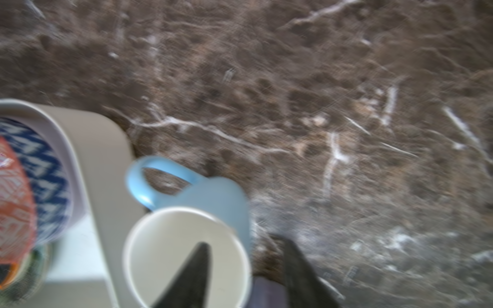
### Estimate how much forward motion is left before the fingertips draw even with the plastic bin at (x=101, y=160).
For the fingertips to be even with the plastic bin at (x=101, y=160), the arm must advance 3.0 inches.

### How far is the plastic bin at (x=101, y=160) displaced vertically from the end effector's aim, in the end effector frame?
On the wrist cam picture, the plastic bin at (x=101, y=160) is away from where the fingers aim, vertically, by 0.5 inches up.

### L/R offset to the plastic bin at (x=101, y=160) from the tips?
The lateral move that lines the hand up with the plastic bin at (x=101, y=160) is 5.0 inches to the left.

